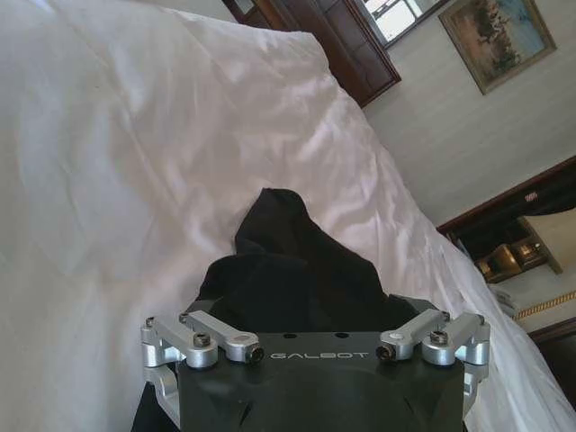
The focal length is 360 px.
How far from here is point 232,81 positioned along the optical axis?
1.457 feet

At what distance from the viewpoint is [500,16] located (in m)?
2.853

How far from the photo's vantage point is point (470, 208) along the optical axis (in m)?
3.594

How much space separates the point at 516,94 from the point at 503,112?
0.168m

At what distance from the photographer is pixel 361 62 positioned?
2.754 m

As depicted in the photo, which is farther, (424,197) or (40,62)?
(424,197)

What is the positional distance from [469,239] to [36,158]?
12.878 ft

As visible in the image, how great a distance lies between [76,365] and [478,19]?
3.622m

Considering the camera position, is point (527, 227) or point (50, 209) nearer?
point (50, 209)

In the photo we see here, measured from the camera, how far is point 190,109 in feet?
1.054

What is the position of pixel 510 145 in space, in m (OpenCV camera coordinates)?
(2.067, -0.702, 3.275)

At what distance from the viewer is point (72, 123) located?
0.665ft

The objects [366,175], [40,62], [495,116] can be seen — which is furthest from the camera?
[495,116]

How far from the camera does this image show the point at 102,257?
0.193m

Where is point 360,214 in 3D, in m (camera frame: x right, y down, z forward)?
(0.132, -0.011, 0.654)

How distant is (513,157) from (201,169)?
3.757 metres

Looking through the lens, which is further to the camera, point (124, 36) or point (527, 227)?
point (527, 227)

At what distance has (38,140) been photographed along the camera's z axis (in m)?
0.183

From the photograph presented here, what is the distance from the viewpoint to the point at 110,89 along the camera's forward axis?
23.6 centimetres

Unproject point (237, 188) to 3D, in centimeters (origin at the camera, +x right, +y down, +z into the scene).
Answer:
(-5.1, -3.2, 35.2)

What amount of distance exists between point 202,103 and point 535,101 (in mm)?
3665

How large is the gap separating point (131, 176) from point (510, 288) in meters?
2.891

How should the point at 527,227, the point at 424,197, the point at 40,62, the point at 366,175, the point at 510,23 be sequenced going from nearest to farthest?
the point at 40,62 → the point at 366,175 → the point at 527,227 → the point at 510,23 → the point at 424,197
